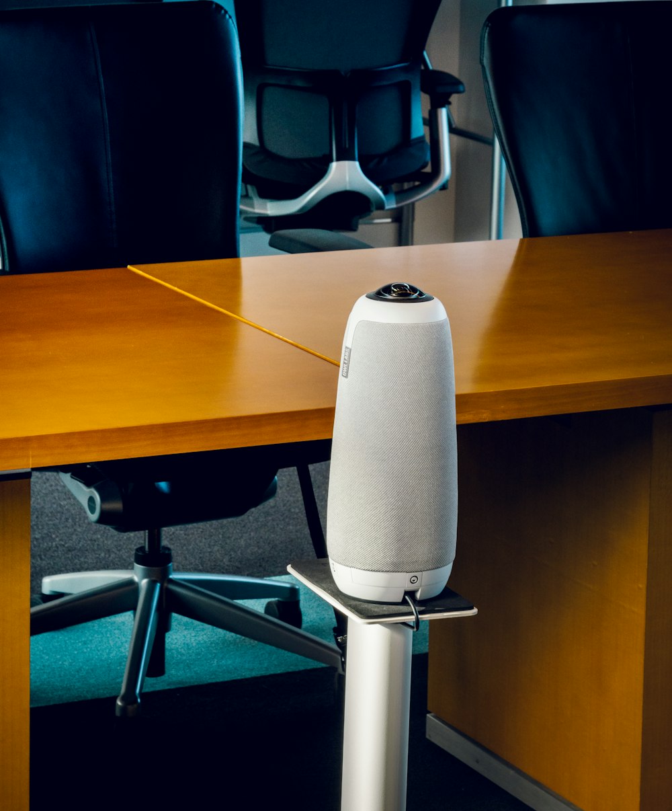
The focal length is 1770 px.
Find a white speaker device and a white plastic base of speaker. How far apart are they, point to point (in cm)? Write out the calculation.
White speaker device: at (395, 450), depth ≈ 161.8 cm
White plastic base of speaker: at (389, 582), depth ≈ 163.6 cm
Difference in the image plane ≈ 12.2 cm
Depth difference = 163.6 − 161.8 = 1.8 cm
Total distance = √(difference in the image plane² + depth difference²) = √(12.2² + 1.8²) = 12.3 cm
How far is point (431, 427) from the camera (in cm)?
162.4
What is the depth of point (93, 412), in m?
1.77
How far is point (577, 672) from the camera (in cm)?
220.9
